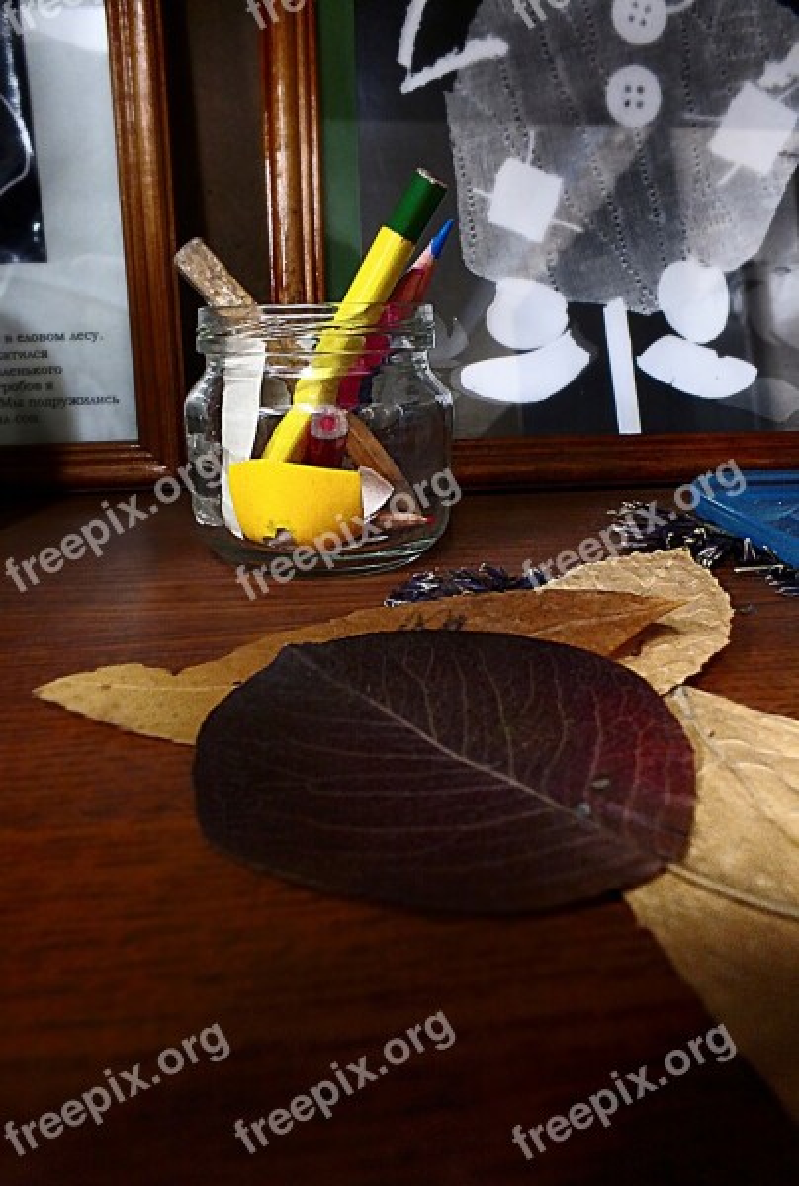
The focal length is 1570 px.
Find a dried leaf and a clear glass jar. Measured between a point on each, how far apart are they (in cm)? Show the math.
Dried leaf: at (214, 678), depth ≈ 30.1 cm
Clear glass jar: at (321, 437), depth ≈ 37.5 cm
Difference in the image plane ≈ 5.6 cm
Depth difference = 37.5 - 30.1 = 7.4 cm
Total distance = √(difference in the image plane² + depth difference²) = √(5.6² + 7.4²) = 9.3 cm
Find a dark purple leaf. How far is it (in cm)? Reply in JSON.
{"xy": [447, 773], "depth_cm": 26.2}
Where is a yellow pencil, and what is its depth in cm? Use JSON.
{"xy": [362, 315], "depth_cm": 37.6}
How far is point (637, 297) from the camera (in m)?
0.48
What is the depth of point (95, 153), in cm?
45.5
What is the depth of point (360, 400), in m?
0.39
